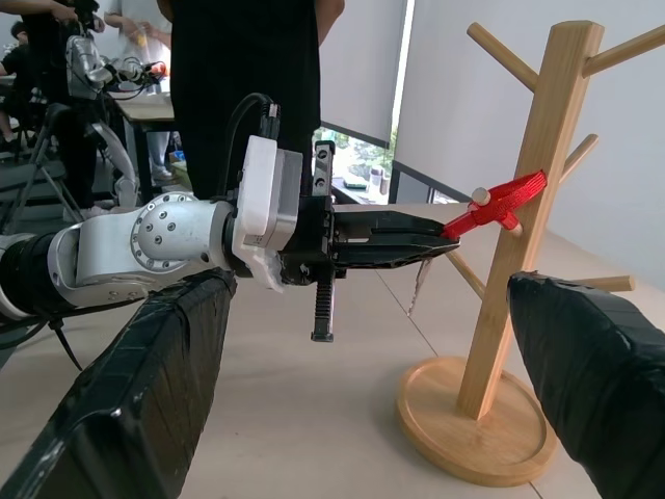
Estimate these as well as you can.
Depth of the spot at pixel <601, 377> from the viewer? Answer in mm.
Estimated at 67mm.

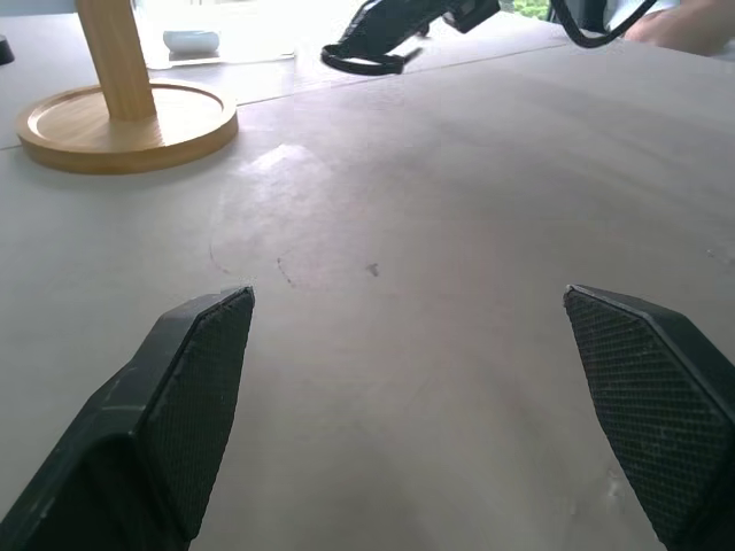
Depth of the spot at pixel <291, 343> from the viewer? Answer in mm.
Estimated at 157mm.

